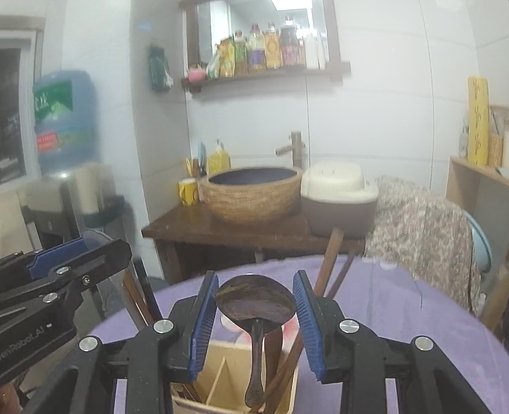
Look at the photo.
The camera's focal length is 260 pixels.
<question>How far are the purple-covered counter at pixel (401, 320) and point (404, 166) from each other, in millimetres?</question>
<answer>Around 857mm.</answer>
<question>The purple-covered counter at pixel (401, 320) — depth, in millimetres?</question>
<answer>Around 371mm.</answer>
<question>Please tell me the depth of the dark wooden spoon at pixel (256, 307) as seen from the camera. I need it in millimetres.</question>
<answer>Around 118mm.</answer>
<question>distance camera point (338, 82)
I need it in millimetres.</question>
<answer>Around 980mm.</answer>
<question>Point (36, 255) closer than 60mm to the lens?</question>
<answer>No.</answer>
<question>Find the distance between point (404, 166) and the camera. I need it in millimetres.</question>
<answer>Around 1013mm.</answer>
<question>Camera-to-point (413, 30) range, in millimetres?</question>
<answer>Around 784mm.</answer>
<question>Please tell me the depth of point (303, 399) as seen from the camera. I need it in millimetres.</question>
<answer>Around 270mm.</answer>
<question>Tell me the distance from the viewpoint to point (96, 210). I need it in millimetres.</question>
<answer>Around 773mm.</answer>
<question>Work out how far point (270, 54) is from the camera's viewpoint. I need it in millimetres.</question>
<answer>Around 937mm.</answer>
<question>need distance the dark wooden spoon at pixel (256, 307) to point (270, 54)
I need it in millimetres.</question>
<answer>Around 1067mm.</answer>
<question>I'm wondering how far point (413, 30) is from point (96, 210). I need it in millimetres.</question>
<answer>Around 1494mm.</answer>
